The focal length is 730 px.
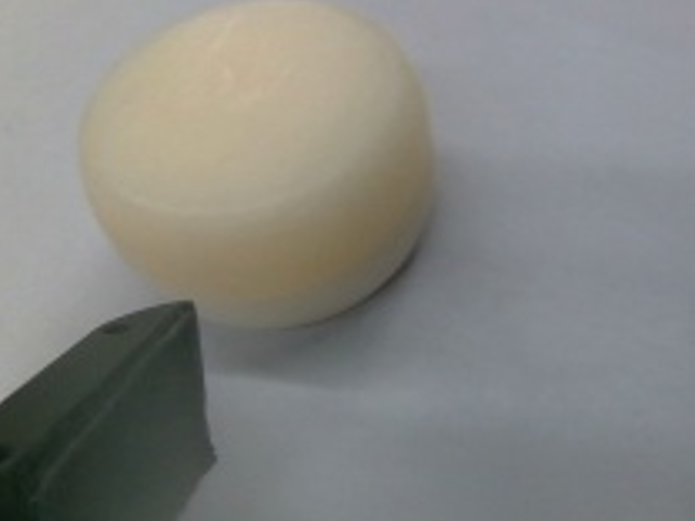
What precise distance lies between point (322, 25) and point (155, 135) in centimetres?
4.0

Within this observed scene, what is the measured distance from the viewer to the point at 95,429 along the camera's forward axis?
2.87 inches

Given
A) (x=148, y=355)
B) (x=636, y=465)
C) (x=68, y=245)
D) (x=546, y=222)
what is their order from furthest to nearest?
1. (x=68, y=245)
2. (x=546, y=222)
3. (x=636, y=465)
4. (x=148, y=355)

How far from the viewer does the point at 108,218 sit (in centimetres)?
13.9

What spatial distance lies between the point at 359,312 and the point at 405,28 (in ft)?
0.30

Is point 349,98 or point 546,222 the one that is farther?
point 546,222

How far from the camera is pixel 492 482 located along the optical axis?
0.13 meters

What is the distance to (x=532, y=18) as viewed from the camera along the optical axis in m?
0.20

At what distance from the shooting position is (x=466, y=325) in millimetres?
148

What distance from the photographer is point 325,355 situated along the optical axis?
150 mm

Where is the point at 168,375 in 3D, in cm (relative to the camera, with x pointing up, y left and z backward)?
(-1.4, 2.1, -8.9)

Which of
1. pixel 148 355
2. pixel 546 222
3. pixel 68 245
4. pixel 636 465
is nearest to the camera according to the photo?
pixel 148 355

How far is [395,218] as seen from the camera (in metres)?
0.14

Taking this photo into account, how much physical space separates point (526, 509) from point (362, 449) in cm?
3.2

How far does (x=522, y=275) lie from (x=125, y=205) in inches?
3.09

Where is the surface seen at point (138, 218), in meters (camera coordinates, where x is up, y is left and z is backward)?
(0.007, 0.036, -0.134)

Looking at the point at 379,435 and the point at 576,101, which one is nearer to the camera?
the point at 379,435

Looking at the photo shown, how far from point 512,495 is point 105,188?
9.2cm

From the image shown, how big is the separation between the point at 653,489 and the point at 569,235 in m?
0.06

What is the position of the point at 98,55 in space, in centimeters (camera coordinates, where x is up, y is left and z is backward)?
(5.8, 6.9, -22.1)

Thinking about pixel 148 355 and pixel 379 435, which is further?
pixel 379 435

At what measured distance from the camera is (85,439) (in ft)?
0.23

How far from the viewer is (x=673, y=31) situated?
7.24 inches
